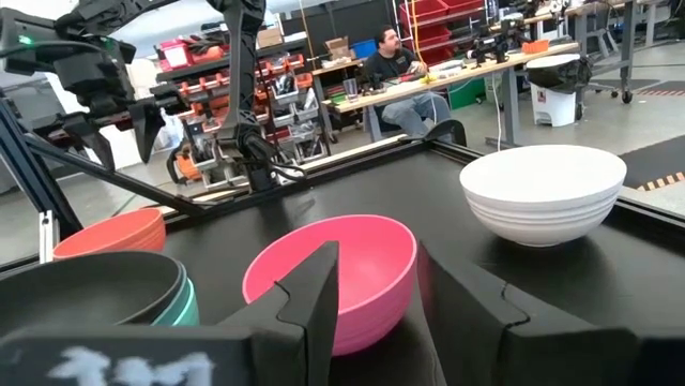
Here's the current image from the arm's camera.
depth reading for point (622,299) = 27 cm
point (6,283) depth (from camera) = 28 cm
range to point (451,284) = 8 cm
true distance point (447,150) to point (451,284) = 63 cm
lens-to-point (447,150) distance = 68 cm
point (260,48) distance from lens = 205 cm
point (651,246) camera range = 31 cm
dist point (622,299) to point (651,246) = 9 cm
